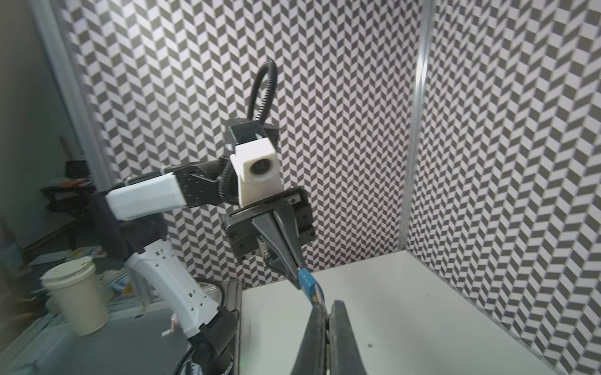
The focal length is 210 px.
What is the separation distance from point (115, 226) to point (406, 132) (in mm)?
915

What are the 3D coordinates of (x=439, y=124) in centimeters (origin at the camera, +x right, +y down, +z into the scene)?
(40.9, -25.2, 74.1)

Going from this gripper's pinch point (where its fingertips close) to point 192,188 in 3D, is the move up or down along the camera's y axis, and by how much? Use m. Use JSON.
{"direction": "up", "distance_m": 0.064}

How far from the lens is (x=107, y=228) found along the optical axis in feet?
1.21

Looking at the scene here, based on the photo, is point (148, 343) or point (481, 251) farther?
point (481, 251)

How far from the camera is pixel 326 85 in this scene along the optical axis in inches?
27.47

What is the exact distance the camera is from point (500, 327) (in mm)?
578

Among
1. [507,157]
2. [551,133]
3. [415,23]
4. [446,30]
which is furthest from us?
[415,23]

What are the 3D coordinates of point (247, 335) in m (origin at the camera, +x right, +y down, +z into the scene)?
(-0.211, 0.351, 0.569)

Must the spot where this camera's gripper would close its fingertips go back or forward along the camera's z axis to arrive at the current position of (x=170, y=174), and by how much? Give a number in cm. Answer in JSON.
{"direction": "forward", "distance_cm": 20.9}

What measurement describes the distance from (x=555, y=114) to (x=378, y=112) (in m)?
0.47

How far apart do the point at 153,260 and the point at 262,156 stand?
0.39 meters

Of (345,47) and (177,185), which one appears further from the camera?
(345,47)

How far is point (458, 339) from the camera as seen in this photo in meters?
0.55

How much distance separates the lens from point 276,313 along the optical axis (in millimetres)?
635

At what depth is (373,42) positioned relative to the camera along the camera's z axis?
27.66 inches

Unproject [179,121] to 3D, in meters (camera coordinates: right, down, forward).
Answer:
(-0.416, -0.212, 0.599)

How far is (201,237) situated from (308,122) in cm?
51.8

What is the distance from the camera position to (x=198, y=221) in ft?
2.23

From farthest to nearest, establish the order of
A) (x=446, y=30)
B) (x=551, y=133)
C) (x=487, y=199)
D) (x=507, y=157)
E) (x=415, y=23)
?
(x=415, y=23), (x=446, y=30), (x=487, y=199), (x=507, y=157), (x=551, y=133)

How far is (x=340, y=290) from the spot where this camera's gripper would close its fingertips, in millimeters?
667

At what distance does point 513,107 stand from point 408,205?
19.49 inches

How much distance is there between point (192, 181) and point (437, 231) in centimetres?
82.6

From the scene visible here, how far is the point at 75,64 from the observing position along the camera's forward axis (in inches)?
19.75

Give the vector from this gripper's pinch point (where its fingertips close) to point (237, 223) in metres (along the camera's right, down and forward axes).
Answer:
(-0.086, -0.027, 0.115)

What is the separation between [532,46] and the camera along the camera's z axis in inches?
18.48

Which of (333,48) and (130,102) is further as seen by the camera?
(333,48)
